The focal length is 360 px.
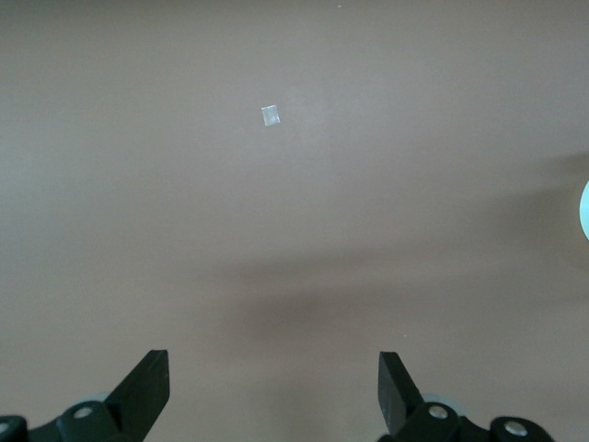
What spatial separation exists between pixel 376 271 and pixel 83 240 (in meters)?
0.512

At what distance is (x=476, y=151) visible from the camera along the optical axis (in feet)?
1.876

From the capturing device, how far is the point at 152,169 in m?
0.598

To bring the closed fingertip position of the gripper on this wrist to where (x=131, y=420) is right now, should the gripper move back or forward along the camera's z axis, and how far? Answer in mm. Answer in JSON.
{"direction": "back", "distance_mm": 45}

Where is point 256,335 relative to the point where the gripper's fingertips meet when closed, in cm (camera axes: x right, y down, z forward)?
(-6.2, 13.3, 46.5)

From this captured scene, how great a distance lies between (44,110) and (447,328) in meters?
0.777

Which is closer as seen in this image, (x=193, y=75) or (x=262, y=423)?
(x=193, y=75)

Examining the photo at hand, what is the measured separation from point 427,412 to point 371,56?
0.563 meters

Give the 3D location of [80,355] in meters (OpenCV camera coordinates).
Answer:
(-0.398, 0.240, 0.649)

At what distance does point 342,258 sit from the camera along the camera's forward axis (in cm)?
60.4

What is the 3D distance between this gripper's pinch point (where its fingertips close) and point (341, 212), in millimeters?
446

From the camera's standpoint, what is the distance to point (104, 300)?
2.075ft

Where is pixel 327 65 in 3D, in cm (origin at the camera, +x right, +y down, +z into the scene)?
(4.7, -25.3, 56.4)

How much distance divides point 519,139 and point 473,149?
74mm

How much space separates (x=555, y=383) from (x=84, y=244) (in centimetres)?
85.9

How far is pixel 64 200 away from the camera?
61.1cm

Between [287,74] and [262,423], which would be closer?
[287,74]

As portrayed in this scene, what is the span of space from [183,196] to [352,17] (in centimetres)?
39.4

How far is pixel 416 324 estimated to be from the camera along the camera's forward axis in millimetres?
614

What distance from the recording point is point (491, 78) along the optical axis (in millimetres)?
556

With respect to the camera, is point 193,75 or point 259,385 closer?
point 193,75

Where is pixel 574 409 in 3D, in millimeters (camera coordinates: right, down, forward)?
(486, 323, 622)

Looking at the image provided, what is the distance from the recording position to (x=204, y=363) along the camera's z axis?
640mm

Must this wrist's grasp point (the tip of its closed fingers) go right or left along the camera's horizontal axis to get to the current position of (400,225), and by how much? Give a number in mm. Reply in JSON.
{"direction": "right", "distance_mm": 182}

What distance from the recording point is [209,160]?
23.27 inches
